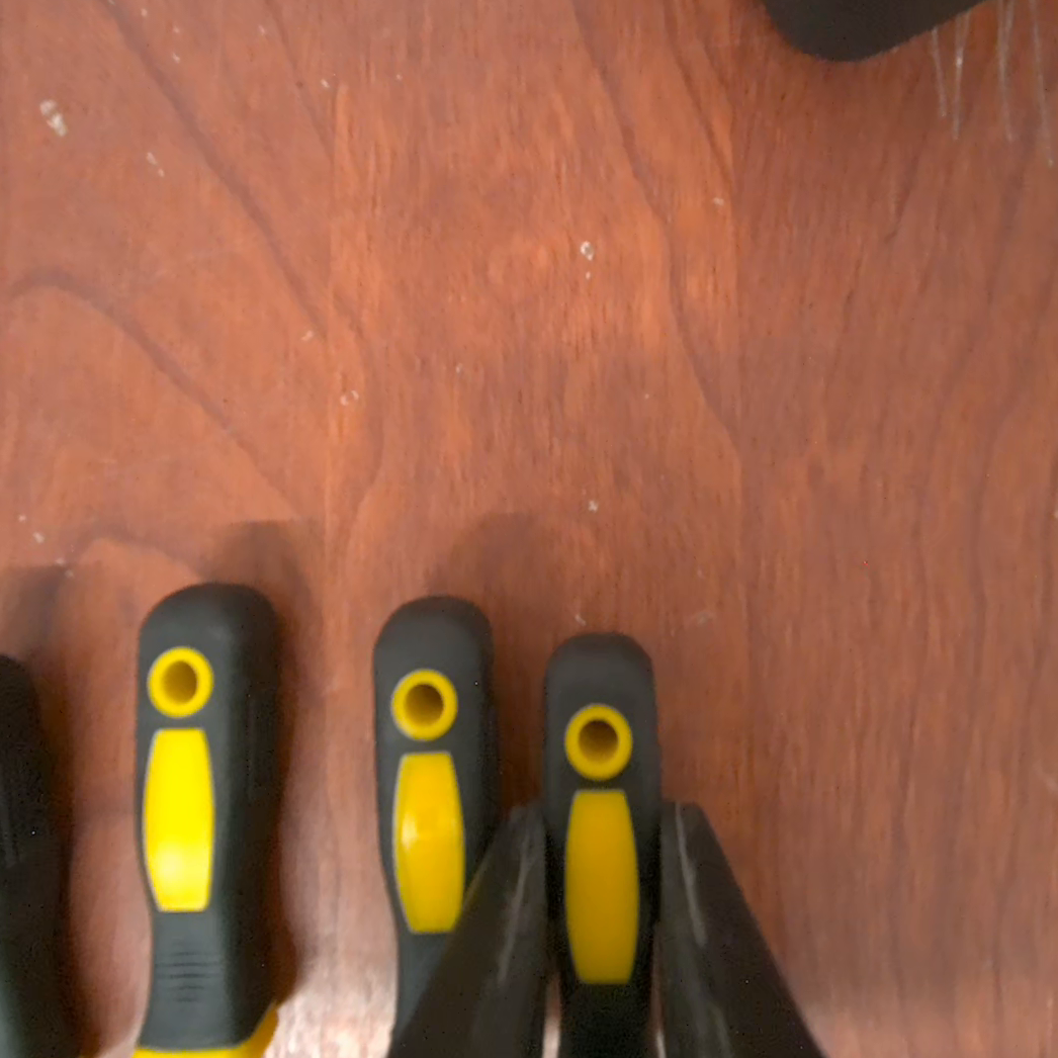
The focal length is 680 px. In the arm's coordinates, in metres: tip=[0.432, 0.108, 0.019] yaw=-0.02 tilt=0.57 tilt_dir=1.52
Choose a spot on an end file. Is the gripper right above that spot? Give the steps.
End file: pixel (600, 875)
Where the gripper would land: (624, 857)
Error right in the picture ≈ -0.003 m
Error up in the picture ≈ 0.003 m
Picture right, in the arm's axes = (cos(yaw), sin(yaw)) = (cos(-0.02), sin(-0.02)) = (1.000, -0.020)
Picture up, in the arm's axes = (-sin(yaw), cos(yaw)) = (0.020, 1.000)
Move = error right * picture right + error up * picture up = -0.003 * (1.000, -0.020) + 0.003 * (0.020, 1.000) = (-0.003, 0.003) m
Target = tip + move = (0.432, 0.108) + (-0.003, 0.003) = (0.429, 0.111) m
Distance to move = sqrt((-0.003)^2 + 0.003^2) = 0.004 m
Lined up (within 0.02 m)? 0.004 < 0.02, so yes
